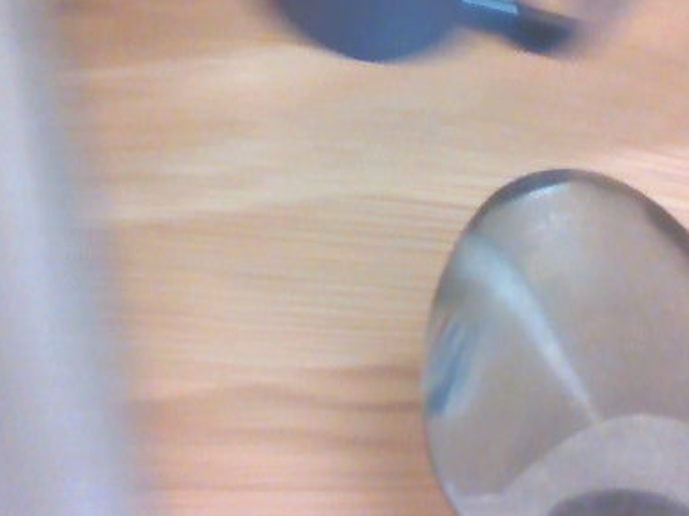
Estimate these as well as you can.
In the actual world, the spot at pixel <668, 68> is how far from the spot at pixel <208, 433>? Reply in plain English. approx 18.2 cm
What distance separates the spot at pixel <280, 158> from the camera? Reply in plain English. Depth: 31.7 cm.
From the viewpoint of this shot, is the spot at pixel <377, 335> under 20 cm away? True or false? False.
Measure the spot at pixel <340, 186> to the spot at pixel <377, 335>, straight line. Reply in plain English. Just about 4.6 cm.
